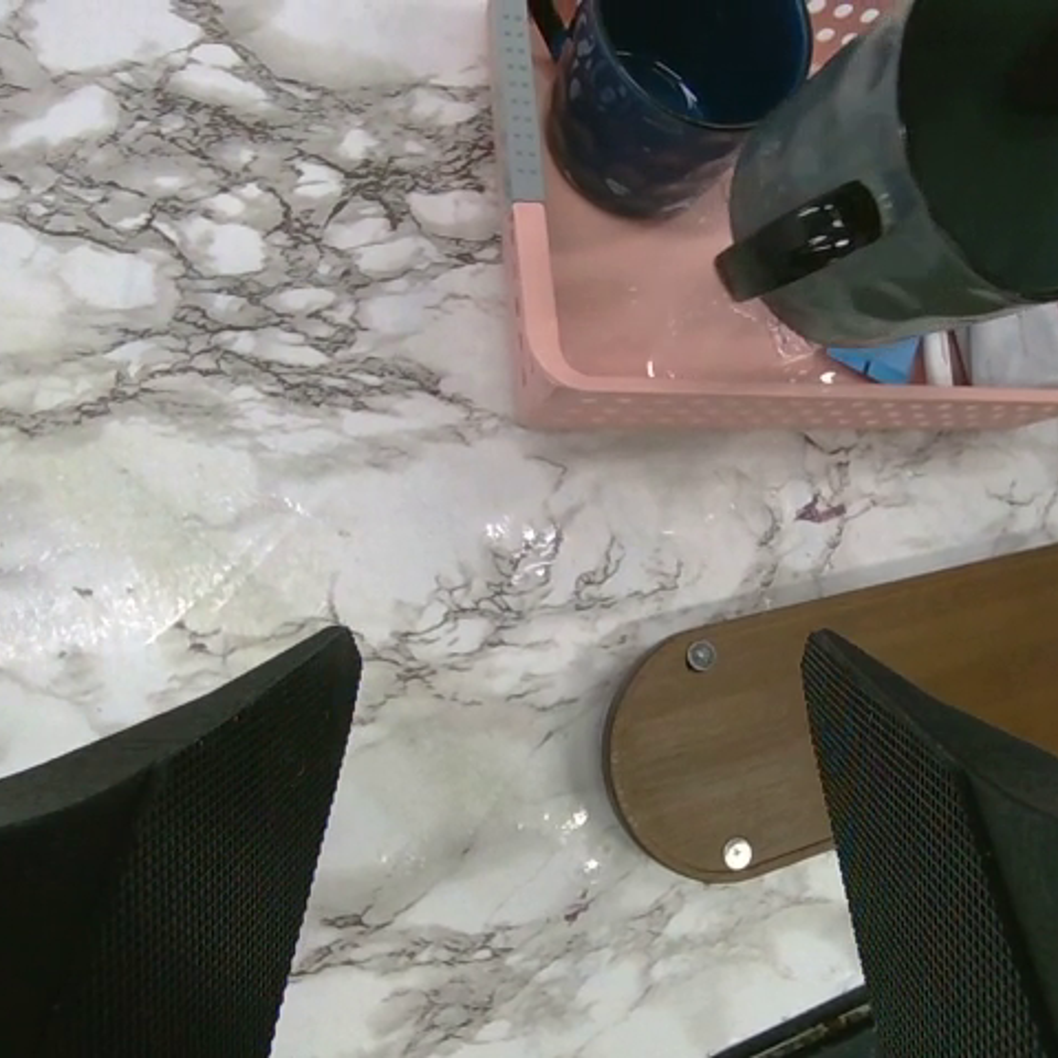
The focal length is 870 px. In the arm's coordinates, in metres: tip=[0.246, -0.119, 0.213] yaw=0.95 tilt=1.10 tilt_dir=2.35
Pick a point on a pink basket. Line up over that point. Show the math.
Pink basket: at (627, 329)
Going straight down, the gripper lands at: (429, 685)
Error right in the image ≈ 0.078 m
Error up in the image ≈ 0.157 m
Image right, in the arm's axes = (cos(yaw), sin(yaw)) = (cos(0.95), sin(0.95)) = (0.582, 0.813)
Image up, in the arm's axes = (-sin(yaw), cos(yaw)) = (-0.813, 0.582)
Move = error right · image right + error up · image up = 0.078 · (0.582, 0.813) + 0.157 · (-0.813, 0.582) = (-0.082, 0.155) m
New position = tip + move = (0.246, -0.119) + (-0.082, 0.155) = (0.164, 0.036) m
Length of the move = √((-0.082)² + 0.155²) = 0.175 m
Lined up already (within 0.02 m)? 0.175 ≥ 0.02, so no
